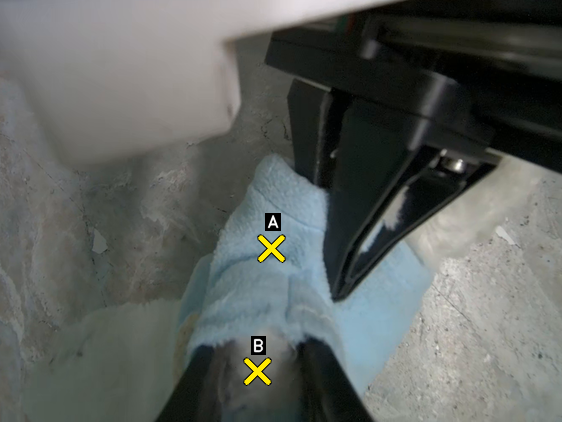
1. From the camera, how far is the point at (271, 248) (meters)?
0.101 m
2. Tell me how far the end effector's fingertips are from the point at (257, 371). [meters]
0.018 m
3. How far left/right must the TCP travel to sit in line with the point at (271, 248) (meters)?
right: 0.004 m
